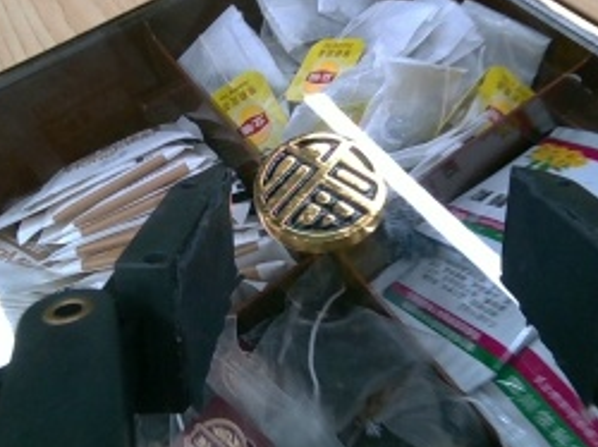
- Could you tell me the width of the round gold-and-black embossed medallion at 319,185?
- Maybe 32 mm.
